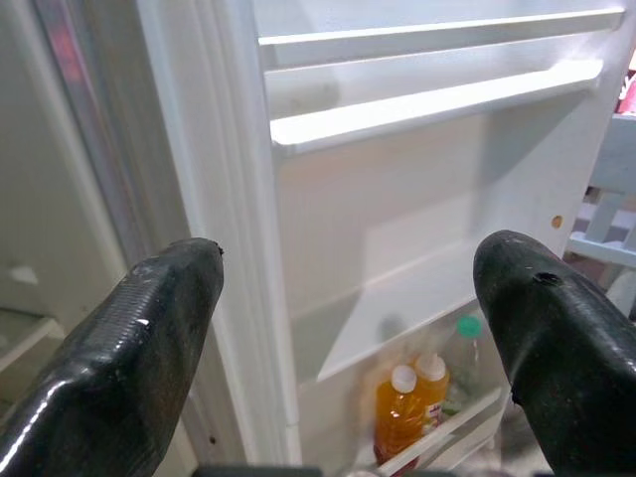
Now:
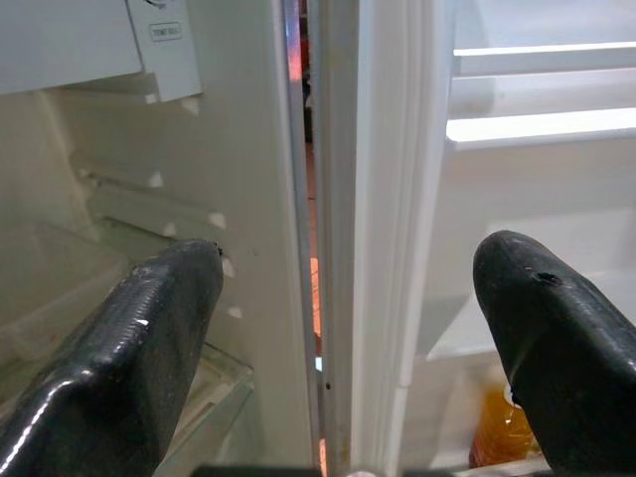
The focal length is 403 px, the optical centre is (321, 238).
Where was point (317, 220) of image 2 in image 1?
hidden
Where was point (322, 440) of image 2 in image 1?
out of view
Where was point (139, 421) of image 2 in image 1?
on the gripper
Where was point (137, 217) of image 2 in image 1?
out of view
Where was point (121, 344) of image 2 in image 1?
on the gripper
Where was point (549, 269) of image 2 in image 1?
on the gripper
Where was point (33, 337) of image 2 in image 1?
out of view
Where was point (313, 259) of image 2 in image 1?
hidden
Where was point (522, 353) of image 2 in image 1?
on the gripper
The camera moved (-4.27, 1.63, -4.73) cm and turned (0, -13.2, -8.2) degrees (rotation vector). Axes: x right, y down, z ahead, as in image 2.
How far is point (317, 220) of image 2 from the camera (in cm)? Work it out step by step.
Match in image 1: hidden, so can't triangulate
Estimated depth ≈ 37.1 cm
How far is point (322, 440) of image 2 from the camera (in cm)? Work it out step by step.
Match in image 1: out of view, so can't triangulate
Estimated depth ≈ 55.1 cm
